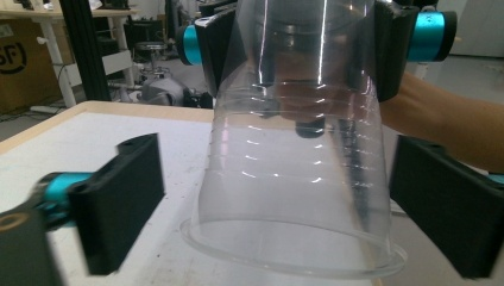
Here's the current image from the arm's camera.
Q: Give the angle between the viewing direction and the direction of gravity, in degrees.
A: about 63°
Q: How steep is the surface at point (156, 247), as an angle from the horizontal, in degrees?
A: about 0°
